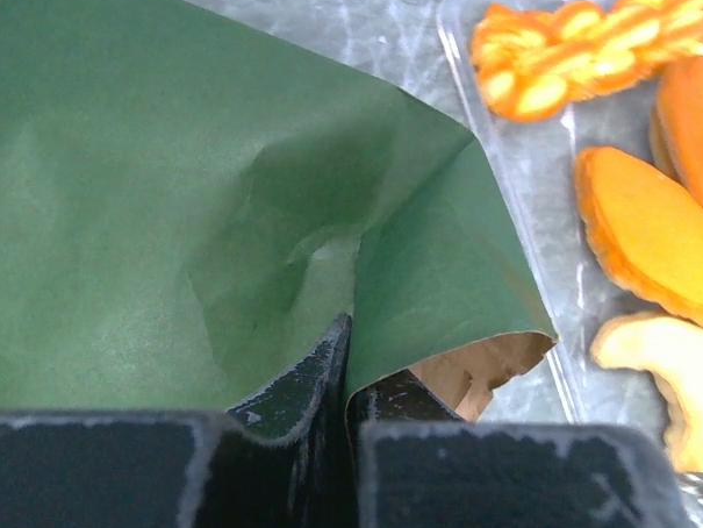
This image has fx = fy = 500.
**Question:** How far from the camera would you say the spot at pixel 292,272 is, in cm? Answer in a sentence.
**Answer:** It's roughly 23.1 cm from the lens.

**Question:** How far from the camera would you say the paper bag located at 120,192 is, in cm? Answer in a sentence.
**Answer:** It's roughly 23.4 cm from the lens.

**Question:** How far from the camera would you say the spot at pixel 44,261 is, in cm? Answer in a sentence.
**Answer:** It's roughly 23.3 cm from the lens.

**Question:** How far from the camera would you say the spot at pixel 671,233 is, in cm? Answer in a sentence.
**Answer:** It's roughly 28.6 cm from the lens.

